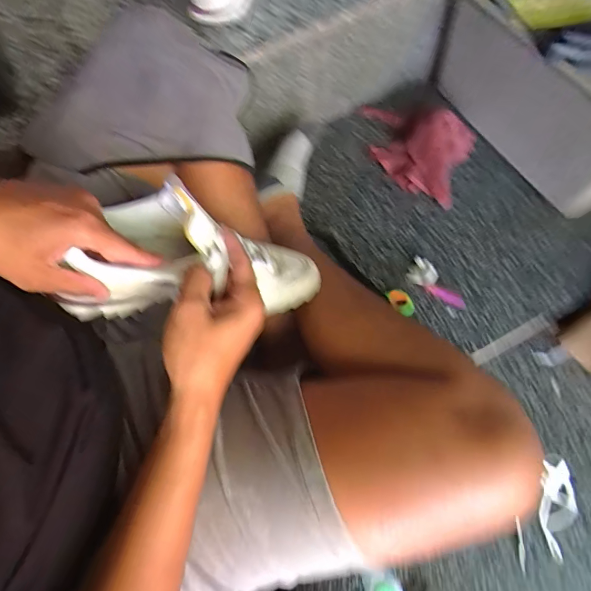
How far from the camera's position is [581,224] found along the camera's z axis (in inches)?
24.15

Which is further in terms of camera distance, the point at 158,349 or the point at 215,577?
the point at 158,349

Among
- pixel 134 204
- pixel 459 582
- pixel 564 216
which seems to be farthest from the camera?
pixel 564 216

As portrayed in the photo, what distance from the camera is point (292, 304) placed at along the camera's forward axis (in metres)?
0.43

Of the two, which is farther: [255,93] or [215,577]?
[255,93]

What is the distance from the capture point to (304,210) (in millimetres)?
629

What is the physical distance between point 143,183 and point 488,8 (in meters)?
0.58

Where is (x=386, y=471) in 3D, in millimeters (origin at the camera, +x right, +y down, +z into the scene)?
(72, 140, 293)

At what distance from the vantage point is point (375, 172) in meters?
0.66

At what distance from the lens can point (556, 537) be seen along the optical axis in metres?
0.55

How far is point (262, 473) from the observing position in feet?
1.02

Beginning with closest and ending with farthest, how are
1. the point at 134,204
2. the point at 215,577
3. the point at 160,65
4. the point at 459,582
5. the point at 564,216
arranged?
the point at 215,577
the point at 134,204
the point at 160,65
the point at 459,582
the point at 564,216

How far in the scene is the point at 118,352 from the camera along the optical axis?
381 mm

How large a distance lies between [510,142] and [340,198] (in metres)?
0.33

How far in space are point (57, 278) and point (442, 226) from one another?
54.4 cm

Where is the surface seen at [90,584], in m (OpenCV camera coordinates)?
(-0.135, 0.190, 0.244)

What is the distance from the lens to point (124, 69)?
0.42 metres

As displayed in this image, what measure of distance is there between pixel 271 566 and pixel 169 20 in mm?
606

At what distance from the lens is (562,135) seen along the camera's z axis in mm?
604

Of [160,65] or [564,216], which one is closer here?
[160,65]

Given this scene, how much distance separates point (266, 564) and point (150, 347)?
0.24 metres

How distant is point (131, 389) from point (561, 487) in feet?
2.10

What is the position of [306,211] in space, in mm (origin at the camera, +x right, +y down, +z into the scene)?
(18, -143, 630)
